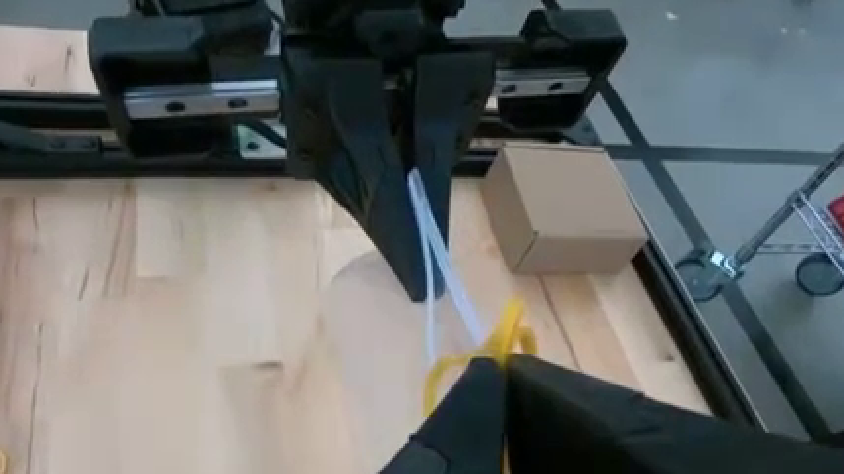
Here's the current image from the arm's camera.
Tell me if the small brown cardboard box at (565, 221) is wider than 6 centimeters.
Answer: yep
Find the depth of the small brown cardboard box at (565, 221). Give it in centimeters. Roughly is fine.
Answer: 51
